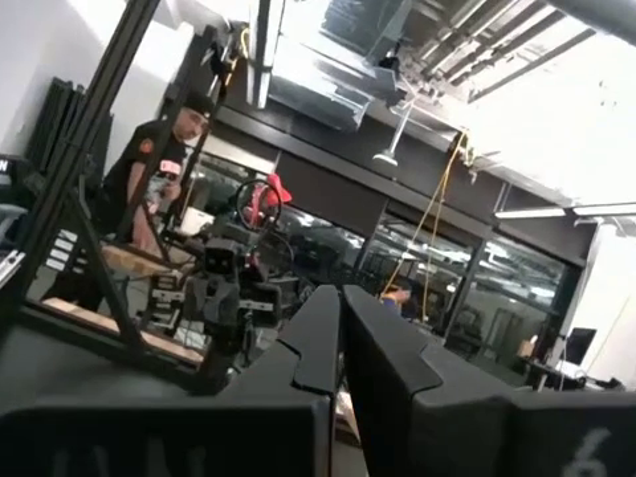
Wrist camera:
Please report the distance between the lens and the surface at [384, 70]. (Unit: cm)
About 325.1 centimetres from the camera.
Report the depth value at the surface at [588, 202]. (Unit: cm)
406.2 centimetres.
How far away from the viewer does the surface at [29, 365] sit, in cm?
54.2 centimetres.
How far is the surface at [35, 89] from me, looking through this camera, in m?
That's 3.039 metres.
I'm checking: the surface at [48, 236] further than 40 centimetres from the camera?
yes
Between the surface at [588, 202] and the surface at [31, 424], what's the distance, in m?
Just about 4.774 metres.
